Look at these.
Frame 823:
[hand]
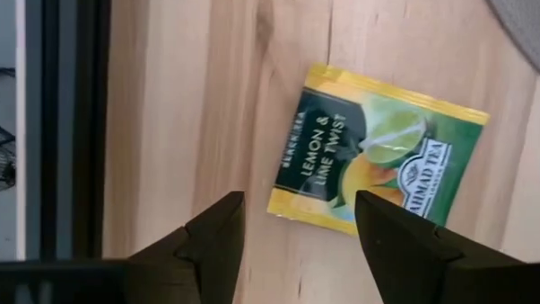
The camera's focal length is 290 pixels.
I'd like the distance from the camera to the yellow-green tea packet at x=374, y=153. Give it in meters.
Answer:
0.123
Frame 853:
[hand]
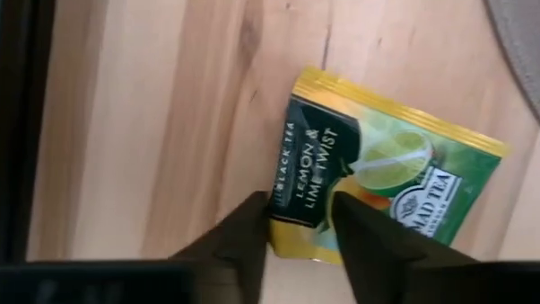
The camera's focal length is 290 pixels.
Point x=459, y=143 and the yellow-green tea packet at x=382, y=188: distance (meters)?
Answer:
0.026
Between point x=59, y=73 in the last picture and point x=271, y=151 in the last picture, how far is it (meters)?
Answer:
0.064
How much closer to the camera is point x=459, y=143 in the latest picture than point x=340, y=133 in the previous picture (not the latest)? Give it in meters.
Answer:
0.039
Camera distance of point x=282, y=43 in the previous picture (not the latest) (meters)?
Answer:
0.120
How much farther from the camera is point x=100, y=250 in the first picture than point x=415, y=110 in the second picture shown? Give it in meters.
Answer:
0.050
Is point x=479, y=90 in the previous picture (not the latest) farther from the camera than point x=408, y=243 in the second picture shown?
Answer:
yes
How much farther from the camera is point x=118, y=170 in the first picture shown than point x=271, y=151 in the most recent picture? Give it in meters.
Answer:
0.044
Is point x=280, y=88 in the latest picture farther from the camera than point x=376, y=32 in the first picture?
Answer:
no
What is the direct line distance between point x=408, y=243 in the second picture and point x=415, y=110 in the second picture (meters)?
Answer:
0.038
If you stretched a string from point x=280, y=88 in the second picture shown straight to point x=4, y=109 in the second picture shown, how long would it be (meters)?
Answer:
0.077
